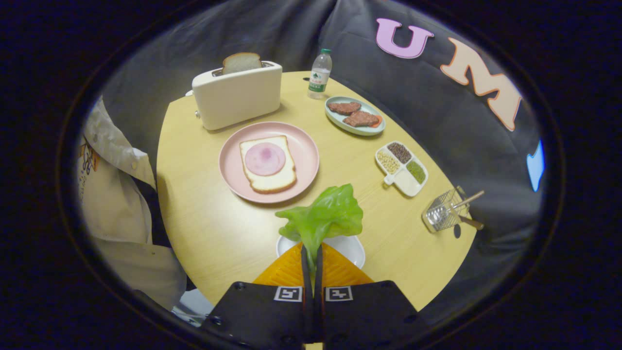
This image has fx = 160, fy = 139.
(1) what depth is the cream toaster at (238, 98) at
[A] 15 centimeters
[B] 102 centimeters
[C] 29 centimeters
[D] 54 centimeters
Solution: C
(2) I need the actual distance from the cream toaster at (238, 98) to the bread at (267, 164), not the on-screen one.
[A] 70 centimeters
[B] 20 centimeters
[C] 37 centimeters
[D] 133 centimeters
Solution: B
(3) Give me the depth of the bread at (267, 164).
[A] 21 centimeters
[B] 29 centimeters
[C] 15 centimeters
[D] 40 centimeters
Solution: B
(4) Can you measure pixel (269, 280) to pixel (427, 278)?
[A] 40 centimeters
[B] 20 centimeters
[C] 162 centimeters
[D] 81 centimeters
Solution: A
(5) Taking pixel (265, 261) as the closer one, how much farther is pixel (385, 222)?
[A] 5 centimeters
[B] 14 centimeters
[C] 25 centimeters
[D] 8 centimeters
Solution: D
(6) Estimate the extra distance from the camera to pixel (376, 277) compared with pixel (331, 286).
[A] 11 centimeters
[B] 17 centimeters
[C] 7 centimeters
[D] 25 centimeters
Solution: B
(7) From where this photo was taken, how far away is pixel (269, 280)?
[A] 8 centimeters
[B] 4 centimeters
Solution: A
